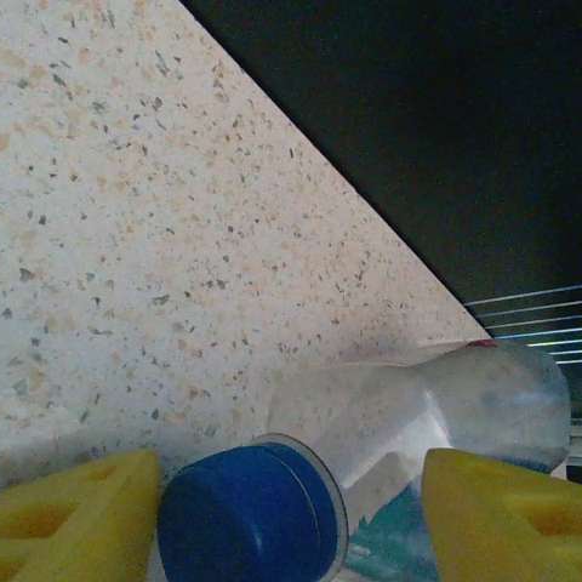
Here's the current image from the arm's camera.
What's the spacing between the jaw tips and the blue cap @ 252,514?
16 mm
